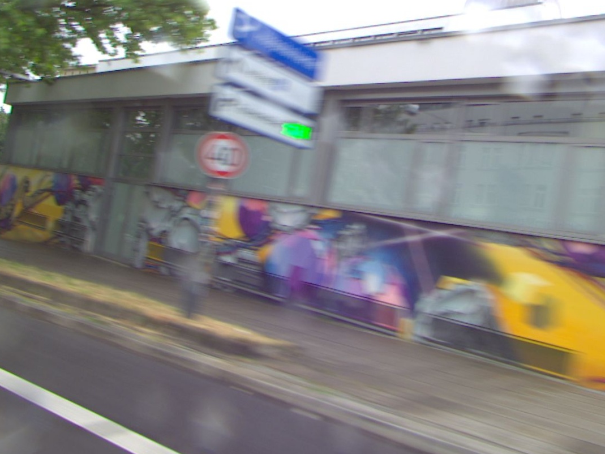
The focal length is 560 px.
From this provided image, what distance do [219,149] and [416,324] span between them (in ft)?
16.7

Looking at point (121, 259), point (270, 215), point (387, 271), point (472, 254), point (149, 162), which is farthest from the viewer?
point (149, 162)

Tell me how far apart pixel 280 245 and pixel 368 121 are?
3.41 m

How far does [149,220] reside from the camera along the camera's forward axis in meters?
17.0

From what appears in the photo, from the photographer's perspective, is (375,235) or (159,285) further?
(159,285)

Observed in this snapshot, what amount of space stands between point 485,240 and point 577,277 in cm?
167

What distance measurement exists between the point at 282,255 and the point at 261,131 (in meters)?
5.53

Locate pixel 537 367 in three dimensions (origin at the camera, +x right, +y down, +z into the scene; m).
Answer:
(3.83, 2.19, 8.83)

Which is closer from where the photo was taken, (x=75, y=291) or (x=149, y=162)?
(x=75, y=291)

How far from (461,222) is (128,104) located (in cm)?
1282

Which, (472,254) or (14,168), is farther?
(14,168)

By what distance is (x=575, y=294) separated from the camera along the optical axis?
8.57m

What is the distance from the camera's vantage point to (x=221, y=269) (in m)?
14.7

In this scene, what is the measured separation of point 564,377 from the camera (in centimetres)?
846

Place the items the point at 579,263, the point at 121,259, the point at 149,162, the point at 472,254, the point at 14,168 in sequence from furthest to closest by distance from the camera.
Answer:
1. the point at 14,168
2. the point at 149,162
3. the point at 121,259
4. the point at 472,254
5. the point at 579,263

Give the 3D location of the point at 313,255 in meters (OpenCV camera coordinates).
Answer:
(0.27, 0.61, 12.37)

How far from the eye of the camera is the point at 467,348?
9.60 metres

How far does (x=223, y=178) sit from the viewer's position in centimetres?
757

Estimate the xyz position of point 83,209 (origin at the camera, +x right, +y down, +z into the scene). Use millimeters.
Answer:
(-7572, -575, 19826)

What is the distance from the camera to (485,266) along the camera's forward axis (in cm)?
963

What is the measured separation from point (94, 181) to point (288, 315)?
1085cm

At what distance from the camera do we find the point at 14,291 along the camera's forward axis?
929 centimetres

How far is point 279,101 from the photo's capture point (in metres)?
8.00
